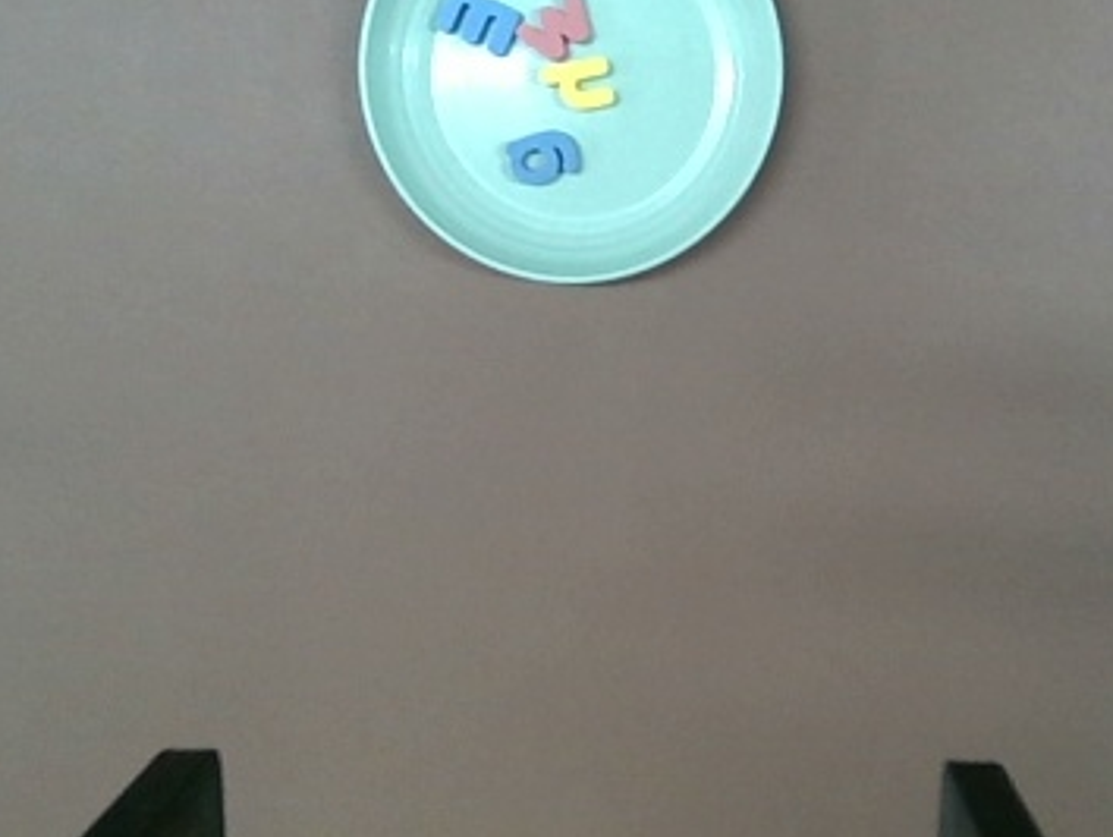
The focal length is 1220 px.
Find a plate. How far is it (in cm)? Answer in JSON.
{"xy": [570, 55], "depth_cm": 59.1}
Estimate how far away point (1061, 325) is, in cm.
61.7
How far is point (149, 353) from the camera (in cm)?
61.8
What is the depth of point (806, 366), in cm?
61.9
